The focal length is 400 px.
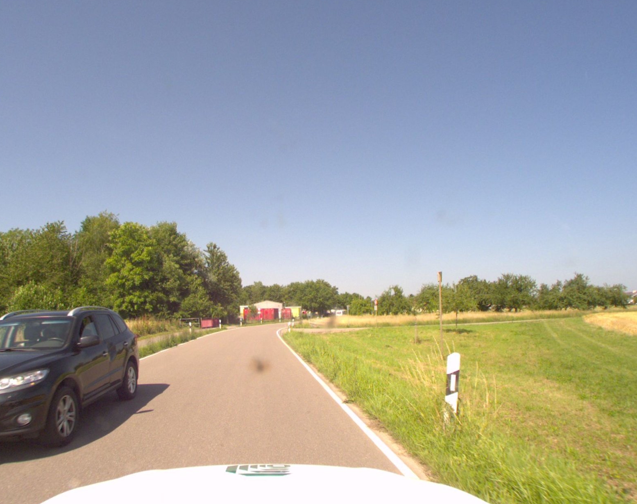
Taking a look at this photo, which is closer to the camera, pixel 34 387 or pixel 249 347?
pixel 34 387

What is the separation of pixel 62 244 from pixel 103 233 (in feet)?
16.4

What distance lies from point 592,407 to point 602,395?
119cm

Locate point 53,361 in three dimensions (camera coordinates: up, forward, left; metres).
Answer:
(-1.39, 4.65, 3.54)

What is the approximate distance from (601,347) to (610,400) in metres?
12.9

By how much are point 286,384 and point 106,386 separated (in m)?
3.88

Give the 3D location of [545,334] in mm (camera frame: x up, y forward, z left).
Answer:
(-6186, 31918, -16234)

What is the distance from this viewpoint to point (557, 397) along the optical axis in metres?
9.86

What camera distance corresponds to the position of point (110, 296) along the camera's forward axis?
1618 inches

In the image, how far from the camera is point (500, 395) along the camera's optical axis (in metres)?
9.87

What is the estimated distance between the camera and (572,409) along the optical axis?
349 inches

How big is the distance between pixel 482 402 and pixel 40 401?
29.0 feet

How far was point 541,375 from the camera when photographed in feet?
43.7

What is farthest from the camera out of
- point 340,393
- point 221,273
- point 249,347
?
point 221,273

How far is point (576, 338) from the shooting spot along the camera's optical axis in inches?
1068

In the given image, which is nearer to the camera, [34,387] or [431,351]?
[34,387]

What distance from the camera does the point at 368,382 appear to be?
24.9ft

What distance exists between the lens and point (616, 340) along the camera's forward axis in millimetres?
24980

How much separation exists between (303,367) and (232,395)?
4.33 metres

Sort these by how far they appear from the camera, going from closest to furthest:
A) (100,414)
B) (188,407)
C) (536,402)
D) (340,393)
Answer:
1. (100,414)
2. (188,407)
3. (340,393)
4. (536,402)

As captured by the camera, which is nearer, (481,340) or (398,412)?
(398,412)

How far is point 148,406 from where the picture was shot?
597 centimetres

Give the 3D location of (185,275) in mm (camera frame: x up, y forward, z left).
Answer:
(-2758, 48287, 17036)
